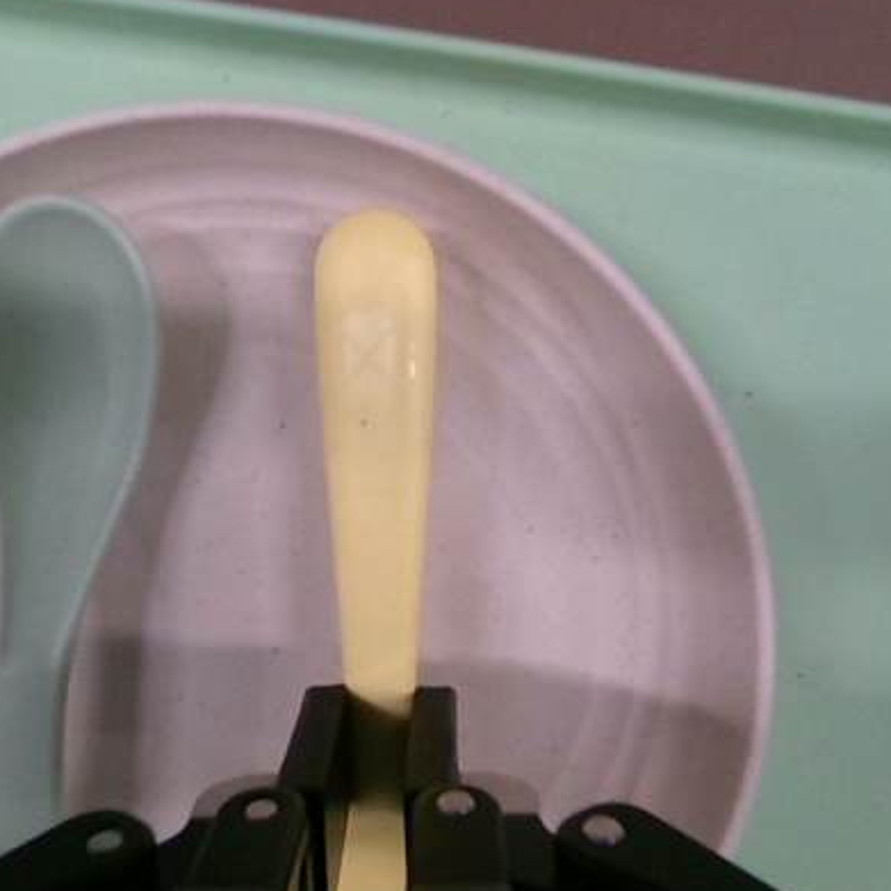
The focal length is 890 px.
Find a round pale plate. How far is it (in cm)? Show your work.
Pixel: (598, 605)
Edges: (168, 105), (246, 773)
Size in pixels = √((246 - 168)² + (773 - 105)²) = 673 px
Physical size ≈ 13.2 cm
Distance from the camera = focal length · physical size / size in pixels = 890 · 13.2 / 673 = 17.5 cm
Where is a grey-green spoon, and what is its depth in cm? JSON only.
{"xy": [60, 317], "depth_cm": 15.7}
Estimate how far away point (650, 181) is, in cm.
18.0
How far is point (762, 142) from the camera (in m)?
0.179
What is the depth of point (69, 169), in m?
0.157
